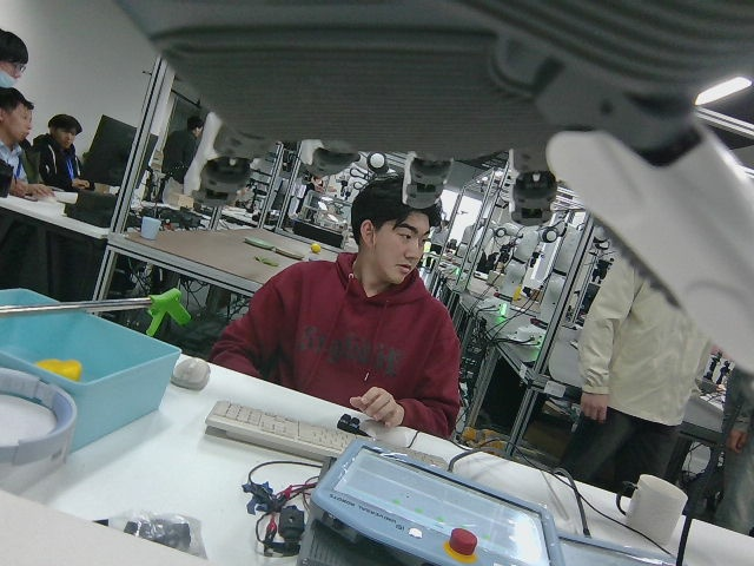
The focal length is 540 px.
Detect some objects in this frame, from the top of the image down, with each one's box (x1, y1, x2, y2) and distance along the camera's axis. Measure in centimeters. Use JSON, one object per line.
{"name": "black computer monitor", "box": [65, 190, 117, 228], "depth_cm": 231.7}
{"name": "white mug", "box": [140, 216, 161, 239], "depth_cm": 229.2}
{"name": "green plastic claw", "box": [146, 288, 191, 336], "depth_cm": 110.4}
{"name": "light blue plastic bin", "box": [0, 289, 180, 450], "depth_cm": 75.4}
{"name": "white computer mouse", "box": [171, 357, 211, 390], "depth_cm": 102.8}
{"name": "yellow object", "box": [35, 358, 82, 381], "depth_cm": 79.1}
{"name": "white keyboard", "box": [205, 401, 448, 468], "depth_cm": 89.1}
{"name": "black cable connector", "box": [337, 414, 369, 436], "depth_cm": 105.9}
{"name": "white computer mouse", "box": [359, 420, 415, 447], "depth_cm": 110.8}
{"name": "white mug", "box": [616, 474, 688, 545], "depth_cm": 100.1}
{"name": "black cable connector", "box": [278, 506, 305, 544], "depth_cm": 67.1}
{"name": "clear plastic bag", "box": [107, 511, 206, 559], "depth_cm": 60.9}

